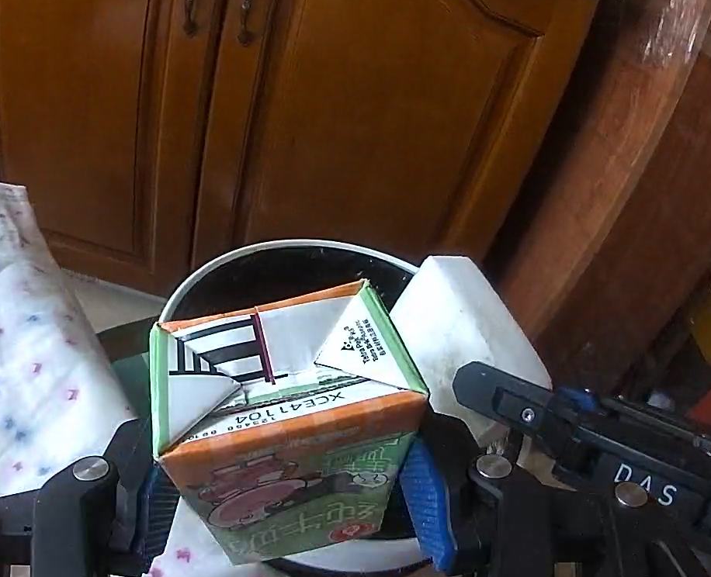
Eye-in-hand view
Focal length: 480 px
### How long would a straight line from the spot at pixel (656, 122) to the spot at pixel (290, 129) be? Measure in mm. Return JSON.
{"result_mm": 491}

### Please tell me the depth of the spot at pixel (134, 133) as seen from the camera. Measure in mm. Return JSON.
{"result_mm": 599}

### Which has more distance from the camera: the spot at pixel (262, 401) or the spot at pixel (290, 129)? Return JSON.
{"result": "spot at pixel (290, 129)"}

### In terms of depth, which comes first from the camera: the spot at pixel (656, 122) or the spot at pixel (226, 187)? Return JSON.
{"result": "spot at pixel (656, 122)"}

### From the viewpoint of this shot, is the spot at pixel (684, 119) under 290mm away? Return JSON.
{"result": false}

